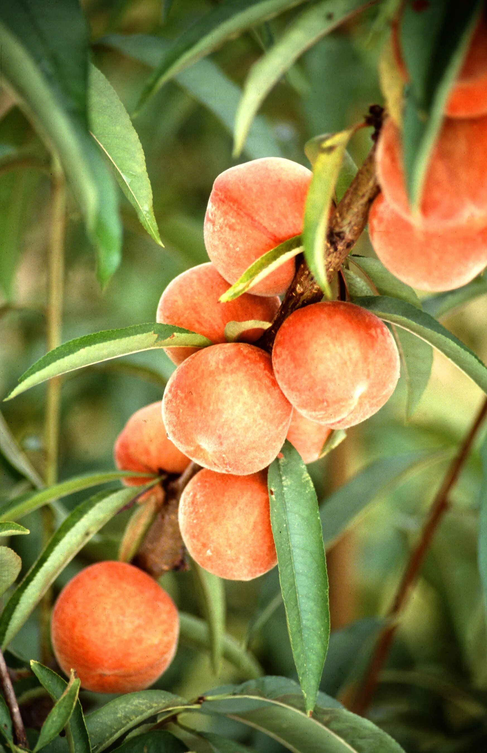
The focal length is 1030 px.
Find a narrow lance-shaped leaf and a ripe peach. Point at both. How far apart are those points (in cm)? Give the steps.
Narrow lance-shaped leaf: at (299, 568), depth ≈ 51.4 cm
Ripe peach: at (255, 217), depth ≈ 50.1 cm
Gap in the image plane ≈ 17.4 cm
Depth gap = 51.4 - 50.1 = 1.3 cm
Straight-line distance = sqrt(gap in the image plane^2 + depth gap^2) = sqrt(17.4^2 + 1.3^2) = 17.4 cm
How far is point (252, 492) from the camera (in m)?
0.540
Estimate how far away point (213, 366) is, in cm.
50.6
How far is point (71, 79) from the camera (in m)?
0.396
